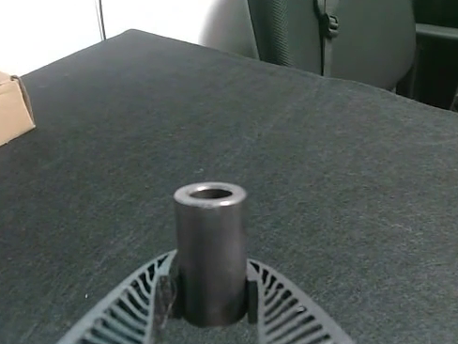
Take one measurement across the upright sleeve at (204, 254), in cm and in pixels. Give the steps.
Actual size ≈ 2.0 cm
Endpoints: (176, 254), (246, 254)
Size in the image = 246 − 176 = 70 px
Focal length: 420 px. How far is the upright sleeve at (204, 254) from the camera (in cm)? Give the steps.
Depth = focal length × actual size / size in the image = 420 × 2.0 / 70 = 12.0 cm
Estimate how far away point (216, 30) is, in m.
0.713
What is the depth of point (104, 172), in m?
0.347
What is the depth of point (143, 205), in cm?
31.3
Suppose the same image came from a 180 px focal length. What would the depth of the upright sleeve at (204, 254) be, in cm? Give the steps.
Depth = focal length × actual size / size in the image = 180 × 2.0 / 70 = 5.1 cm
